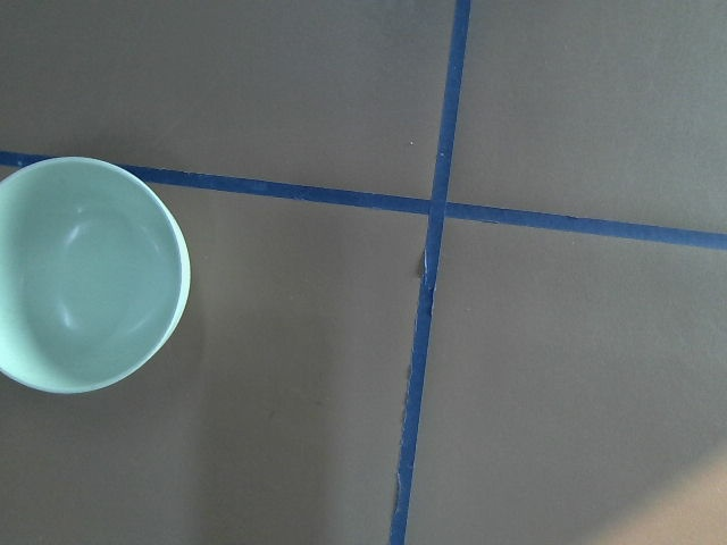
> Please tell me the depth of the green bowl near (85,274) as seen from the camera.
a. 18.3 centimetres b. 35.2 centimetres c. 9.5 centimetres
b. 35.2 centimetres
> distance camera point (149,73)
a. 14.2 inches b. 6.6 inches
a. 14.2 inches
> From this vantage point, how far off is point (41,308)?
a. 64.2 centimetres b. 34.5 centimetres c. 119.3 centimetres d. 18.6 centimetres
b. 34.5 centimetres
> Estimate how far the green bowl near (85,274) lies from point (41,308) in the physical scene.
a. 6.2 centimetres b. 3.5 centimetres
b. 3.5 centimetres
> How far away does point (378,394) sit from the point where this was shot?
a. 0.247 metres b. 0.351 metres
b. 0.351 metres
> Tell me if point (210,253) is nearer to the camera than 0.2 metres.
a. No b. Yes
a. No
